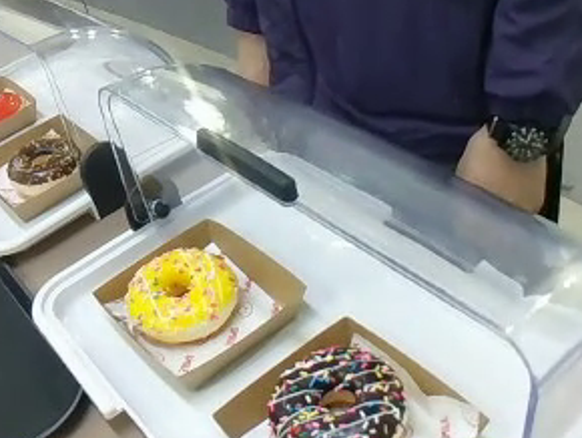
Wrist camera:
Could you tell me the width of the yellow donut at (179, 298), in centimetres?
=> I'd say 9.2 centimetres.
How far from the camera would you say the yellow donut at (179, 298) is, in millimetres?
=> About 590 millimetres.
